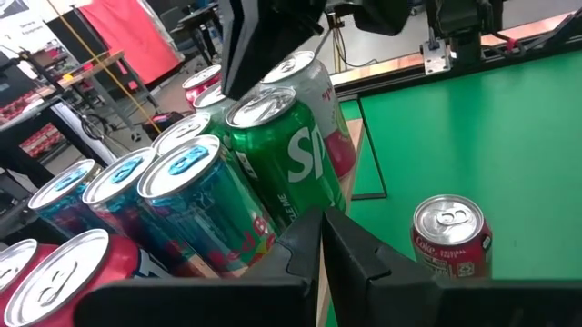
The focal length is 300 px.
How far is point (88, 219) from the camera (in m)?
0.210
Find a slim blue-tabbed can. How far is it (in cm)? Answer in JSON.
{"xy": [55, 203], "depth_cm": 19.7}
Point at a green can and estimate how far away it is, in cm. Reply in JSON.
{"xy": [275, 136], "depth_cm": 19.1}
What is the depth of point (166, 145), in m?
0.222
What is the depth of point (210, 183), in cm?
15.2
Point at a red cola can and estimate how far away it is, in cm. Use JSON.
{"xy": [451, 232], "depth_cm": 24.0}
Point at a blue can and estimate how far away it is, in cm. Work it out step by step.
Pixel: (193, 189)
Endpoints: (181, 233), (243, 178)
Size in the image = sqrt((243 - 181)**2 + (233 - 178)**2) = 83 px
Actual size ~ 4.4 cm
Distance from the camera = focal length * actual size / size in the image = 300 * 4.4 / 83 = 15.9 cm
